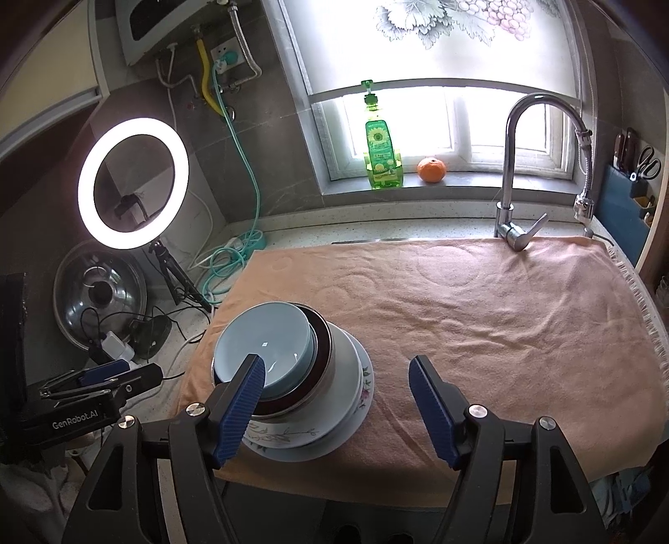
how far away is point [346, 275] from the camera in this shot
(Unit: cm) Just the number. 48
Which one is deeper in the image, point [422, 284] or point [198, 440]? point [422, 284]
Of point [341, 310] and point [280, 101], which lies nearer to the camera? point [341, 310]
